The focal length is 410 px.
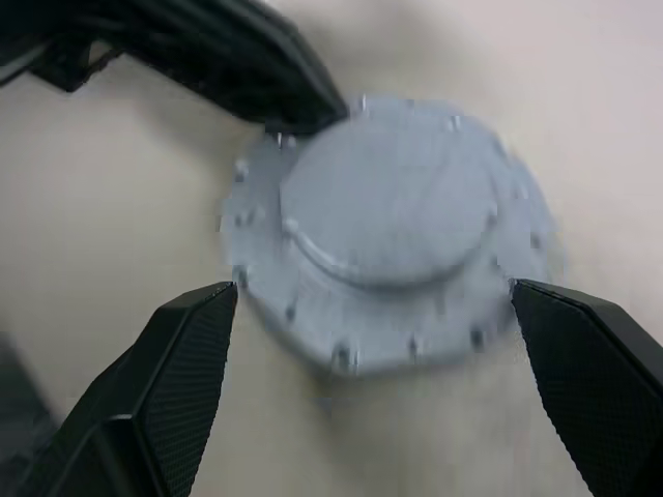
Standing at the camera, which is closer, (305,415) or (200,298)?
(200,298)

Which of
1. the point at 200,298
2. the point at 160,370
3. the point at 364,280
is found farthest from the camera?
the point at 364,280

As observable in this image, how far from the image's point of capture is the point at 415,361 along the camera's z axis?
0.104 metres

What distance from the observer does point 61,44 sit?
0.356 ft

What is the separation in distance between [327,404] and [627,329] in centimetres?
8.4

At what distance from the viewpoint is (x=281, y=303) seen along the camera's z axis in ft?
0.362

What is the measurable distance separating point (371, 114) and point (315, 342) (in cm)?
7.5

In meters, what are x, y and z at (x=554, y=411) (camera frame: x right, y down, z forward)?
(0.045, 0.032, 0.079)

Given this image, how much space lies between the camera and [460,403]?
0.125 m

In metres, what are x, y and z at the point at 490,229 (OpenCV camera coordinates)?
(0.047, -0.005, 0.115)

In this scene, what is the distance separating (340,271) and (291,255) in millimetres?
16

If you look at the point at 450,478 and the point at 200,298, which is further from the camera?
the point at 450,478

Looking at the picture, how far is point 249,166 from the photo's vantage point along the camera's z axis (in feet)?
0.441

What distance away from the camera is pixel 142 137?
16.5cm

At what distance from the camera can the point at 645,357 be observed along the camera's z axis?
0.062 m

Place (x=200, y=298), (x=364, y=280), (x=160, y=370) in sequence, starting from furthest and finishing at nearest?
1. (x=364, y=280)
2. (x=200, y=298)
3. (x=160, y=370)

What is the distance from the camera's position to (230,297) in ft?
0.307

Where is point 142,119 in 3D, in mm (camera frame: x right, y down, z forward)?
(-76, -53, 167)

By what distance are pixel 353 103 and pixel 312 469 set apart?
0.116 meters

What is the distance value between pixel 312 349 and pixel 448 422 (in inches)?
2.04

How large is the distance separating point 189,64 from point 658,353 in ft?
0.409

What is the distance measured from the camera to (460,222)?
0.114 meters

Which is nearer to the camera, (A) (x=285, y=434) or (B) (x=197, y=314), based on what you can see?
(B) (x=197, y=314)
